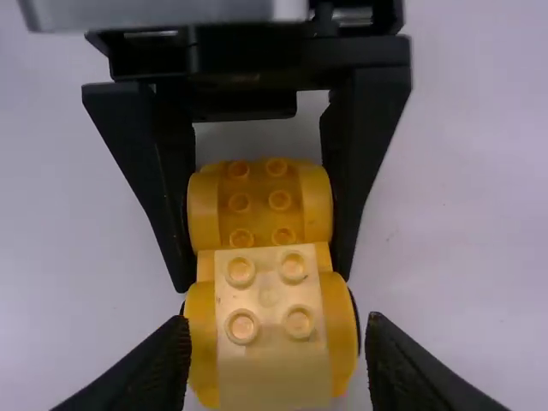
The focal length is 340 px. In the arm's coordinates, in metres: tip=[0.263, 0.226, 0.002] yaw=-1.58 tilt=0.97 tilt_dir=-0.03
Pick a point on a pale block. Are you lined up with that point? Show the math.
Pale block: at (271, 342)
Where the gripper would land if lowered straight down: (277, 334)
Offset right in the image: about -0.001 m
Offset up in the image: about -0.001 m
Image right, in the arm's axes = (cos(yaw), sin(yaw)) = (cos(-1.58), sin(-1.58)) = (-0.009, -1.000)
Image up, in the arm's axes = (-sin(yaw), cos(yaw)) = (1.000, -0.009)
Move = offset right * image right + offset up * image up = -0.001 * (-0.009, -1.000) + (-0.001) * (1.000, -0.009) = (-0.001, 0.001) m
Target = tip + move = (0.263, 0.226) + (-0.001, 0.001) = (0.262, 0.227) m
Length of the move = sqrt((-0.001)^2 + 0.001^2) = 0.001 m
Lined up (within 0.02 m)? 0.001 < 0.02, so yes
